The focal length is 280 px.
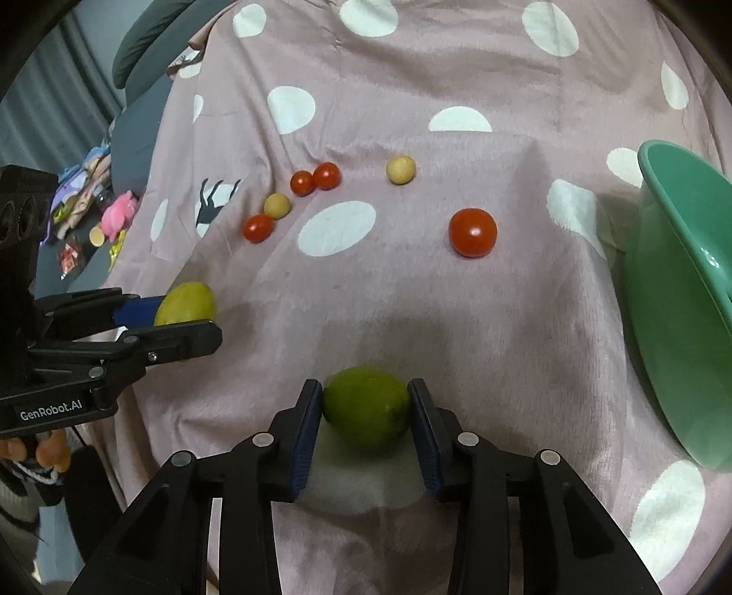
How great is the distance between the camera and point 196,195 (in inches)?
10.92

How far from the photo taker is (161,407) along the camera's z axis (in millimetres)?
127

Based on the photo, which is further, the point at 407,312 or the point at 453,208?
the point at 453,208

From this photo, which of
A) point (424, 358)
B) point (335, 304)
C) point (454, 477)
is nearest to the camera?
point (454, 477)

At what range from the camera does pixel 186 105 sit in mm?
308

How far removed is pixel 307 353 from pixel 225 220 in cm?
16.7

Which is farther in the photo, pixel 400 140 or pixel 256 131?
pixel 256 131

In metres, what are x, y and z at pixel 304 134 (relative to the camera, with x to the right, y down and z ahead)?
(-0.066, -0.199, 0.263)

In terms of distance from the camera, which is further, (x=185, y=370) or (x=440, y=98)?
(x=440, y=98)

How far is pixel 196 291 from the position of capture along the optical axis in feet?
0.429

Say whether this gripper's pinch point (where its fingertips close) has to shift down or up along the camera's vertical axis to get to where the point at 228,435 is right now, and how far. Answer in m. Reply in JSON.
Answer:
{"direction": "down", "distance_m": 0.022}

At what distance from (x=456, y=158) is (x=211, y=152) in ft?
0.949

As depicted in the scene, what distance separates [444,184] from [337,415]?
0.201 m

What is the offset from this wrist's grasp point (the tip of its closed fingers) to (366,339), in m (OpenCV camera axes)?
(0.000, -0.022, 0.024)

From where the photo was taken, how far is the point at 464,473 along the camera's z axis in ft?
0.218

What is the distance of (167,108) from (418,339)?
1.891 feet

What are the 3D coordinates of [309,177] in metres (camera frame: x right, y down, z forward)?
(-0.056, -0.141, 0.266)

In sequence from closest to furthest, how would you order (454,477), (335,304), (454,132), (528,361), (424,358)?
(454,477) < (528,361) < (424,358) < (335,304) < (454,132)

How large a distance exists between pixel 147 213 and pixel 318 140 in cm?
34.7

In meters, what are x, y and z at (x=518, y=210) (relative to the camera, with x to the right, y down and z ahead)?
(0.103, -0.069, 0.160)

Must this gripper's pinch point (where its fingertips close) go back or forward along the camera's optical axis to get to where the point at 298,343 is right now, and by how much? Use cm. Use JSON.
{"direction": "forward", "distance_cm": 3.6}

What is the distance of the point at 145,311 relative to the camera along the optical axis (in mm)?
130

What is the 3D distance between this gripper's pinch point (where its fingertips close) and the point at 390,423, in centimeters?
3.5

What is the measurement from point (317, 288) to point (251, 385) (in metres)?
0.079

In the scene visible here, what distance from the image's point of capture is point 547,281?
11.9 centimetres

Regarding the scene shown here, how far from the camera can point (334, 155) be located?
26.2 cm

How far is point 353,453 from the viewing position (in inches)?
4.14
